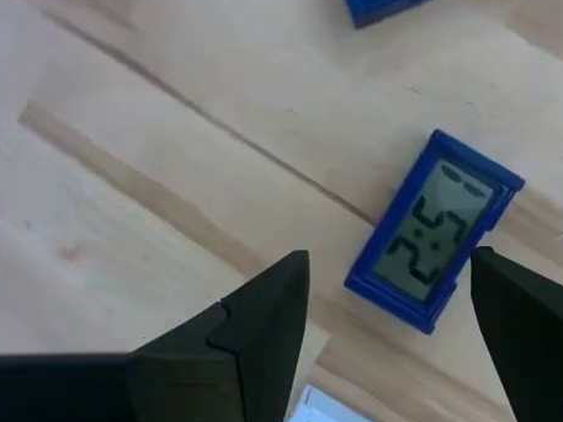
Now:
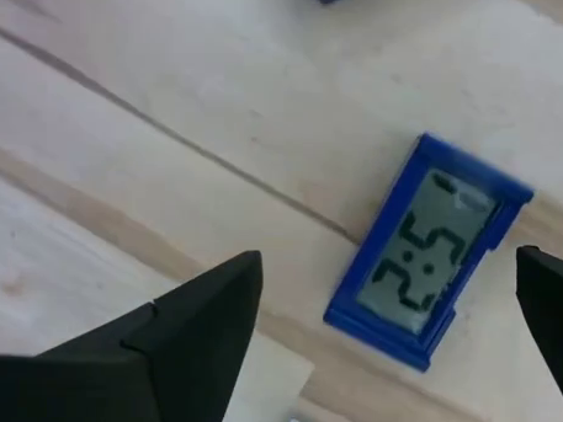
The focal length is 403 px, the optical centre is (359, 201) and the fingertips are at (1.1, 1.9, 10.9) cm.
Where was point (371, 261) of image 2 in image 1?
[386, 238]
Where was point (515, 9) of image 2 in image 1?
[512, 39]
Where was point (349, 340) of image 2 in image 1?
[364, 305]
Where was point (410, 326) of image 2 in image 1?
[418, 294]
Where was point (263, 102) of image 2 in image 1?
[300, 104]
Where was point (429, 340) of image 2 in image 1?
[433, 307]
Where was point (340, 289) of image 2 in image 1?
[358, 262]
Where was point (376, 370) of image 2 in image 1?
[385, 338]
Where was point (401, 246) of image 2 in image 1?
[413, 224]
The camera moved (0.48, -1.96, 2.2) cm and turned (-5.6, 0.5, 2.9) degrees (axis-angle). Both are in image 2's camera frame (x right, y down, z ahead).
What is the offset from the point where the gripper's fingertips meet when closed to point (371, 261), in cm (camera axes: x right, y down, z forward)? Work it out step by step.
Same point in image 1: (386, 238)
Lens distortion: small
Without the rotation = (386, 238) rotated by (5.6, -0.5, -2.9) degrees = (383, 197)
Shift in y = 197 - 261 = -64 px
Pixels from centre = 197 - 201 = -4 px
Depth = (focal length * move down - pixels from centre * move ahead) / shift = (403 * (-1.96) - (-4) * 2.2) / (-64) = (-789.88 - (-8.8)) / (-64) = -781.08 / (-64) = 12.2 cm
Right of the camera = (x - centre x) * depth / focal length = (371 - 359) * 12.2 / 403 = 0.4 cm
Down from the camera = (y - centre y) * depth / focal length = (261 - 201) * 12.2 / 403 = 1.8 cm
From the fingertips = (right, down, depth) - fingertips = (0.4, 1.8, 12.2) - (1.1, 1.9, 10.9) = (-0.7, -0.1, 1.3) cm
Between the fingers? maybe
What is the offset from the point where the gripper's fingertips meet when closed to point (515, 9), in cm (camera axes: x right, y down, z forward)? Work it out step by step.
Same point in image 1: (512, 39)
Lens distortion: small
Without the rotation = (512, 39) rotated by (5.6, -0.5, -2.9) degrees = (505, -16)
Shift in y = -16 - 9 = -25 px
Pixels from centre = -16 - 201 = -217 px
Depth = (focal length * move down - pixels from centre * move ahead) / shift = (403 * (-1.96) - (-217) * 2.2) / (-25) = (-789.88 - (-477.4)) / (-25) = -312.48 / (-25) = 12.5 cm
Right of the camera ~ 4.9 cm
Down from the camera ~ -6.1 cm
From the fingertips = (right, down, depth) - fingertips = (4.9, -6.1, 12.5) - (1.1, 1.9, 10.9) = (3.8, -8.0, 1.6) cm
Between the fingers? no
